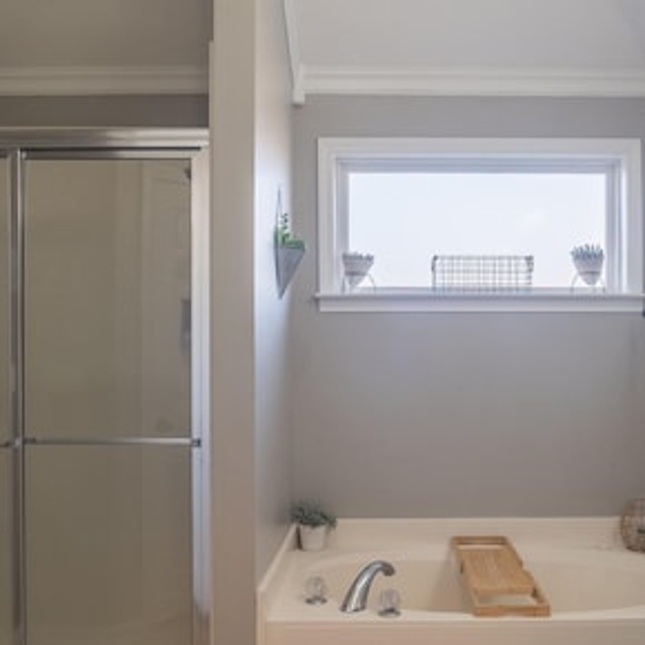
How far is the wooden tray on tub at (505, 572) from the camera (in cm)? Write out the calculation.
Endpoints: (451, 539), (550, 612)
Actual span ≈ 42.7 cm
Apparent span = √((550 − 451)² + (612 − 539)²) = 123 px
Focal length ≈ 630 px
Depth = focal length × actual span ÷ apparent span = 630 × 42.7 ÷ 123 = 218.7 cm
